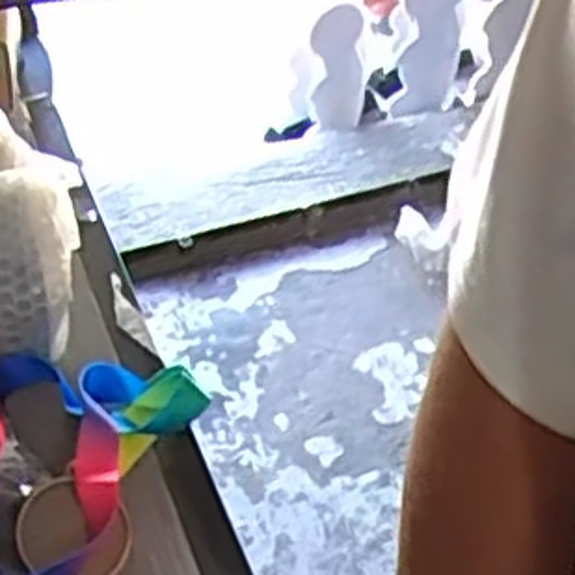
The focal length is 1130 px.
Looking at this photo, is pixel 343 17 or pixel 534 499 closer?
pixel 534 499

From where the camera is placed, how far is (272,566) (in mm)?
1492

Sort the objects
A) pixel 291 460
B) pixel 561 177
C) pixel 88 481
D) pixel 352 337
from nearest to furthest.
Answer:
pixel 561 177, pixel 88 481, pixel 291 460, pixel 352 337

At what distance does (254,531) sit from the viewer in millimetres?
1524

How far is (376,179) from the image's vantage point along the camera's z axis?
6.465ft

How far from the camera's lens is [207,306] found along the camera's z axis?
1763 mm

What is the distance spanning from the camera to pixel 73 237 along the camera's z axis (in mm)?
670

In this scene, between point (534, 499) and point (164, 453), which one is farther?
point (164, 453)

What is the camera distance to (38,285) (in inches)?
25.49

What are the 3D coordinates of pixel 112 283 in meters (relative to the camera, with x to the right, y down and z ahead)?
(-0.121, -0.003, 0.777)

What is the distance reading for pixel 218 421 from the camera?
160.5 cm

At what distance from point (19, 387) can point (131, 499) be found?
0.368ft

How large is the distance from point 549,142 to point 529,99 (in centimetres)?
1.4

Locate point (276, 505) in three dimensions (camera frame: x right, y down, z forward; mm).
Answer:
(-16, 296, 1549)

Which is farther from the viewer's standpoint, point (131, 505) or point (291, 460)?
point (291, 460)

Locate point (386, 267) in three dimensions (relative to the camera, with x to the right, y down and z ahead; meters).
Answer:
(0.156, -0.033, 1.830)

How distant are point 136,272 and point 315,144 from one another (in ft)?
1.410

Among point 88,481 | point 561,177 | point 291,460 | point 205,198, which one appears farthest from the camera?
point 205,198

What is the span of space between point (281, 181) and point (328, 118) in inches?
5.55

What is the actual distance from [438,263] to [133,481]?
1232 millimetres

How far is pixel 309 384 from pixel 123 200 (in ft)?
1.480

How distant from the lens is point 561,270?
339 mm

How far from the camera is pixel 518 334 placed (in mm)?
351
